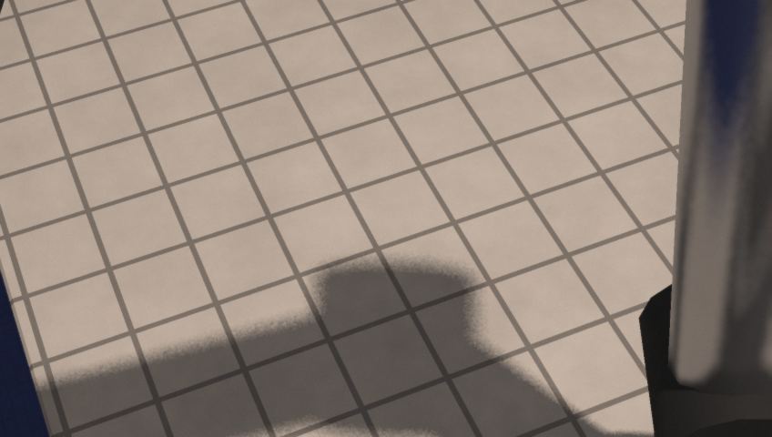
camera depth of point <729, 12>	380mm
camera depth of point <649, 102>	893mm
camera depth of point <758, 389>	514mm
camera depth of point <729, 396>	517mm
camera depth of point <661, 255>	807mm
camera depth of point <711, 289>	474mm
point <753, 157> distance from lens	417mm
